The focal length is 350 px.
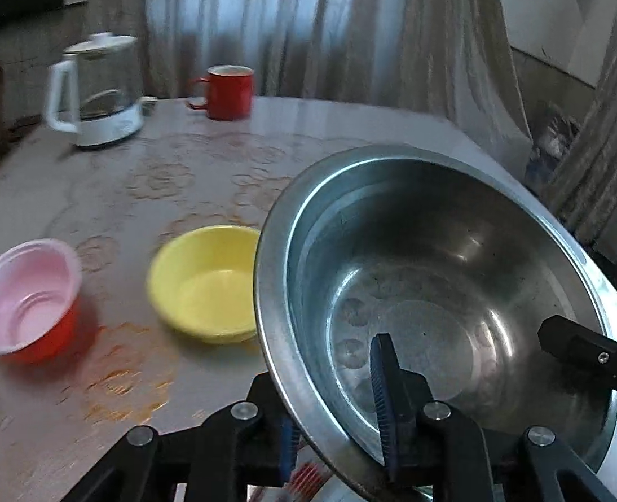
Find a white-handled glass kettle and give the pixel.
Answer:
(96, 92)

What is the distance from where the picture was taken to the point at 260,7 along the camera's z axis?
4.407ft

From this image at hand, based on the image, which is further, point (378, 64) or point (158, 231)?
point (378, 64)

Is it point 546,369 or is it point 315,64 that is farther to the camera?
point 315,64

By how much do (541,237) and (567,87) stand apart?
113.74 inches

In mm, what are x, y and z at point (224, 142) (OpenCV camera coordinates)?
(-135, -171, 519)

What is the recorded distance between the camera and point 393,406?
0.08 meters

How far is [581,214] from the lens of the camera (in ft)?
6.14

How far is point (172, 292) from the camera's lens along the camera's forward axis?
0.27m

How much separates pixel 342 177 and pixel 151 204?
316mm

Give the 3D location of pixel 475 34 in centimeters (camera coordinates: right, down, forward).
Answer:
(84.1, -113.8, 138.9)

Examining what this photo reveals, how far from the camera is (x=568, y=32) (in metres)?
1.65

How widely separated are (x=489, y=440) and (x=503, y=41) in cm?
201.4

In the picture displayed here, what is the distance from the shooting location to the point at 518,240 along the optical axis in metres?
0.17

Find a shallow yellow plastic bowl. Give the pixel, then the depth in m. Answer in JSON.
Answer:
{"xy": [206, 282], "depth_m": 0.300}

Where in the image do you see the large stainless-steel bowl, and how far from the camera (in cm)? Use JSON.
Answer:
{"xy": [430, 303], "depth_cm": 16.9}

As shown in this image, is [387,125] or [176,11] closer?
[387,125]

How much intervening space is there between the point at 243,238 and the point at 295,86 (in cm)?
161.4

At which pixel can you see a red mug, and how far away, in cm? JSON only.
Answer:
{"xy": [227, 92], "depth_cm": 54.8}

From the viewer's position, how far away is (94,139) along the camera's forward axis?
17.82 inches

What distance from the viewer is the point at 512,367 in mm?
152
